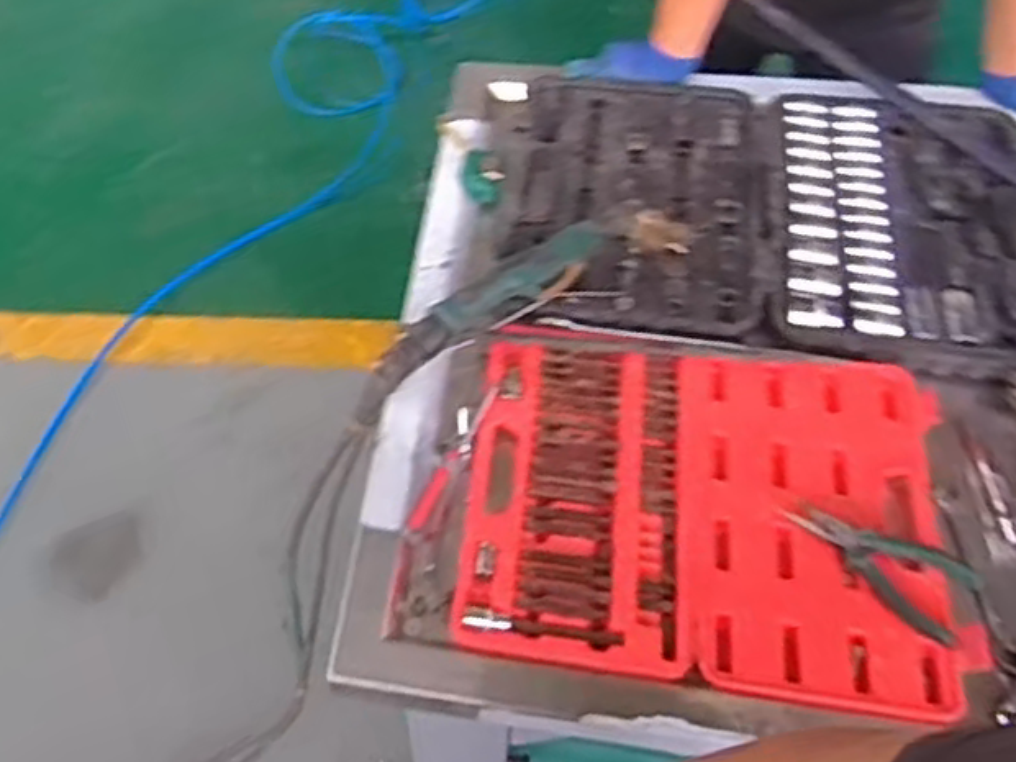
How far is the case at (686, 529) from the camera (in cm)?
85.2
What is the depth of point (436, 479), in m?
0.915
